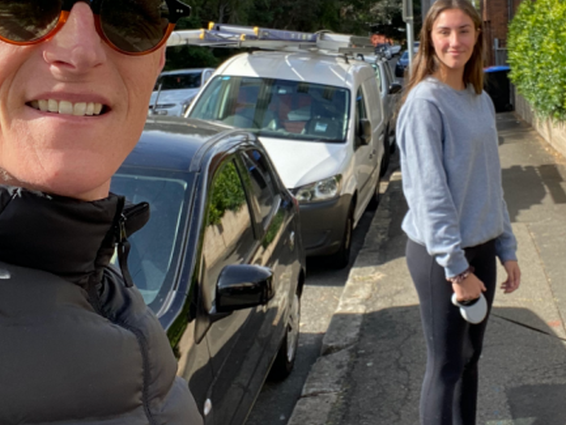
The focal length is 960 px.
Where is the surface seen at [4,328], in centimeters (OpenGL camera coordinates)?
(-29, -12, -104)

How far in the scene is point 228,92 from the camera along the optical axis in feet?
32.9

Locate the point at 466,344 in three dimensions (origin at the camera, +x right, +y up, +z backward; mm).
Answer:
(706, -510, -3652)

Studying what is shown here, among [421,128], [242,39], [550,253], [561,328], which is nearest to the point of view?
[421,128]

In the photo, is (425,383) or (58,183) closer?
(58,183)

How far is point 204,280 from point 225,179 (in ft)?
3.09

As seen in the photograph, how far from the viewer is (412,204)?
3538mm

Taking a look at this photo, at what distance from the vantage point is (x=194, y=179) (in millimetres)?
4517

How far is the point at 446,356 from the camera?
142 inches

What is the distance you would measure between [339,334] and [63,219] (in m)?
5.21

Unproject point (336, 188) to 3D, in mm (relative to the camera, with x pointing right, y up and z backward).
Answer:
(466, 203, -8228)

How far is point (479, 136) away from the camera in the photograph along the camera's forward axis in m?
3.54

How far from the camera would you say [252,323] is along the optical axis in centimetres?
476

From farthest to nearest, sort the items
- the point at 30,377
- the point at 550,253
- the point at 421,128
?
the point at 550,253, the point at 421,128, the point at 30,377

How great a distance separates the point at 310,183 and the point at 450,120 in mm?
4790

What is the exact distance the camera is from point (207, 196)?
4486mm

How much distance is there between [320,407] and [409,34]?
1791cm

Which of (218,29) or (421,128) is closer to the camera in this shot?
(421,128)

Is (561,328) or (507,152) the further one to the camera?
(507,152)

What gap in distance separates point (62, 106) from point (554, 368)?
4509 mm

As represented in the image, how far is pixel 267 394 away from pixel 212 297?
68.6 inches

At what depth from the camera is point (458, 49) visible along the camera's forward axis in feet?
11.6

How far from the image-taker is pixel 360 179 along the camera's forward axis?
924 centimetres
